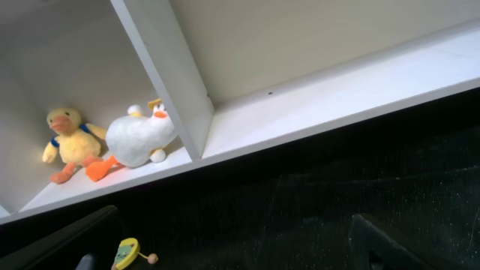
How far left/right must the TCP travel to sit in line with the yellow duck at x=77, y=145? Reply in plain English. I need to move sideways to line up with the yellow duck at x=77, y=145, and the move is 28.6 centimetres left.
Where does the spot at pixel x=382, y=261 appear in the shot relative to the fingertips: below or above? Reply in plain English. The spot at pixel x=382, y=261 appears below the fingertips in the shot.
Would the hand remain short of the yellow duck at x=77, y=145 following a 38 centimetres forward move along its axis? Nope
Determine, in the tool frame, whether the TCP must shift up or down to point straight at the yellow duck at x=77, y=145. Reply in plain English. In the gripper's frame, the vertical direction toward the yellow duck at x=77, y=145 is down.
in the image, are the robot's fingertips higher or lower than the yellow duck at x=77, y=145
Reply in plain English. In the image, the robot's fingertips appear lower than the yellow duck at x=77, y=145.
